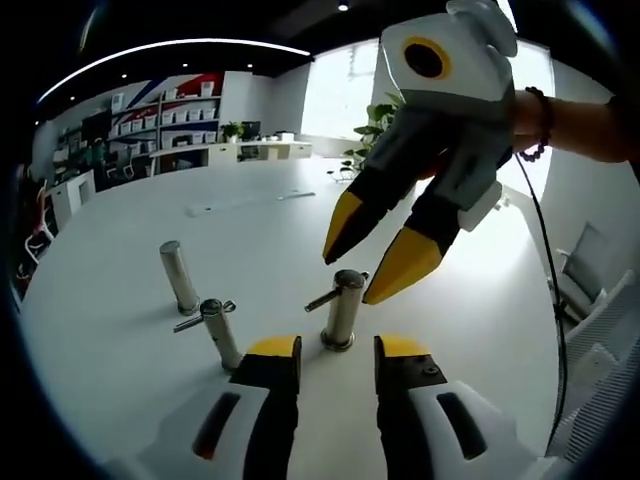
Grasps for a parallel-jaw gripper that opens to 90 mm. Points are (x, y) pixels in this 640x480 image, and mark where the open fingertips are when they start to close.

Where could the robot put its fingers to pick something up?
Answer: [[309, 298], [366, 333]]

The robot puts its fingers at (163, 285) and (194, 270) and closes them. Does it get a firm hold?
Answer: Yes

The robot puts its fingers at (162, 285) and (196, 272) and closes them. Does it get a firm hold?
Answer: Yes

